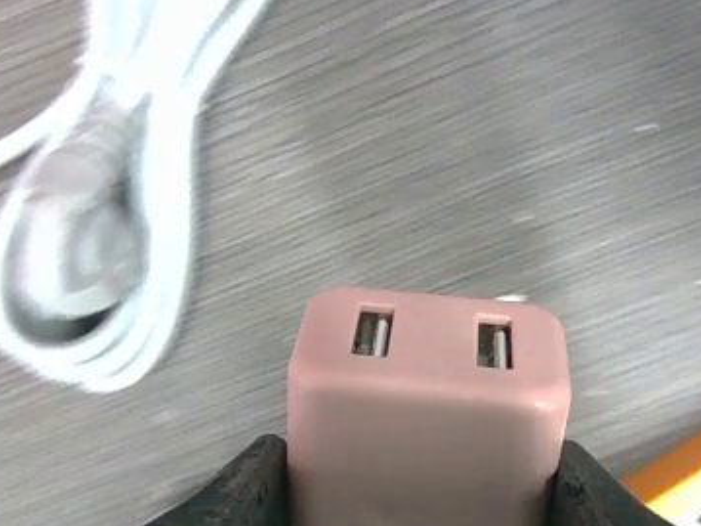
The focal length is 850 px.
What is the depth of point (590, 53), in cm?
24.5
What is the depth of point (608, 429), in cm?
25.0
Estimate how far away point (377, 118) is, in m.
0.25
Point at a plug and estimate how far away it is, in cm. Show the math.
Location: (428, 374)
Endpoints: (288, 429), (558, 456)
Apparent span = sqrt((558 - 288)**2 + (456 - 429)**2) = 271 px
Physical span ~ 3.8 cm
Depth = focal length * physical span / apparent span = 850 * 3.8 / 271 = 11.9 cm
